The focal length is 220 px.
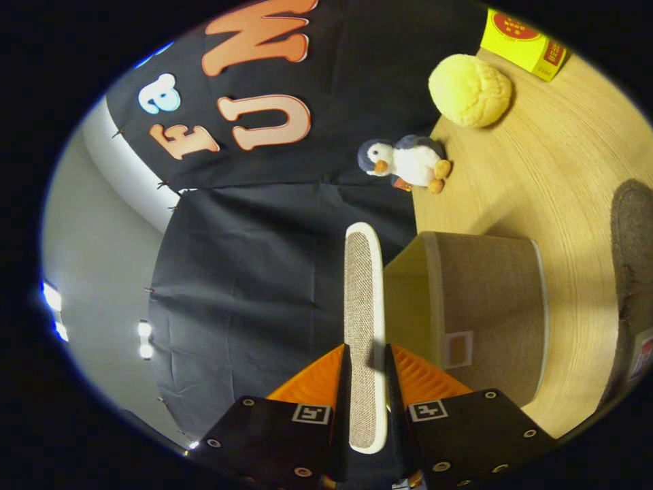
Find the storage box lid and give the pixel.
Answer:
(363, 320)

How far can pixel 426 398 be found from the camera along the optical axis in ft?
0.218

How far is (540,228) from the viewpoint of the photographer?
187 mm

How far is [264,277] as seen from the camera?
3.093ft

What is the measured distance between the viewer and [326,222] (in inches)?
39.93

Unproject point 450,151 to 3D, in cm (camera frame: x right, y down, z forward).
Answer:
(28.1, -26.2, 42.6)

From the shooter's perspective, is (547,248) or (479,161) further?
(479,161)

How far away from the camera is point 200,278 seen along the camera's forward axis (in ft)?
3.197

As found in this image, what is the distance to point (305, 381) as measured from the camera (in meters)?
0.093

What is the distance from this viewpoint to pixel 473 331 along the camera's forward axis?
0.146 m

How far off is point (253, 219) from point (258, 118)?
54.8 centimetres

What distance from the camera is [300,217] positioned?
1029 millimetres

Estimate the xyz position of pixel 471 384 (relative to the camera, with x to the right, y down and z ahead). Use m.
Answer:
(0.122, 0.144, 0.129)

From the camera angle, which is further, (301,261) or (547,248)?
(301,261)

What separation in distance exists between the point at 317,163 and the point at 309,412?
100.0 cm

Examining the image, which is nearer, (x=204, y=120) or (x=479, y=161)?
(x=479, y=161)

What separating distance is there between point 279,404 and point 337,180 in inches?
40.05

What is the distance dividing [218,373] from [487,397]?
113.7 centimetres
